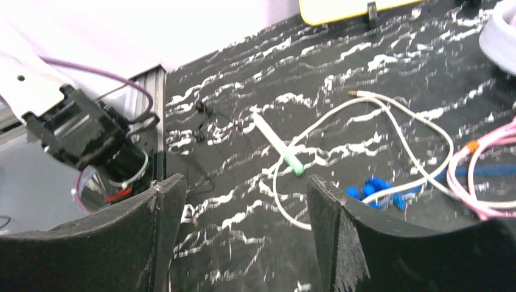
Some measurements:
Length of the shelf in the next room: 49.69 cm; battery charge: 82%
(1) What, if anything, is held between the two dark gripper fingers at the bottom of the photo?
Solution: Nothing
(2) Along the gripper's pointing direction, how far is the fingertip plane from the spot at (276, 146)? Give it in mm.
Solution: Still 140 millimetres.
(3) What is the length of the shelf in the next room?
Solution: 49.69 cm
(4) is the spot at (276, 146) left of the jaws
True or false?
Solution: False.
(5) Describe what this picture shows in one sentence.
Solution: A robot gripper's dark fingers point over a black marble-patterned surface scattered with cables, a white and green stick-like object and some blue items, with a black mechanical device standing at the left.
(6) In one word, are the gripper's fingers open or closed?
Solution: Open
